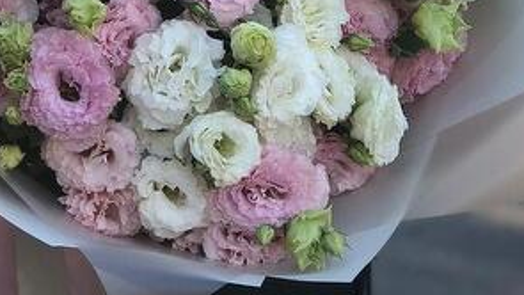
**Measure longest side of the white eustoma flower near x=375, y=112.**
I'd guess 0.07 m.

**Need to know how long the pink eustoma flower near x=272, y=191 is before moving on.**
I'd put the pink eustoma flower near x=272, y=191 at 0.07 m.

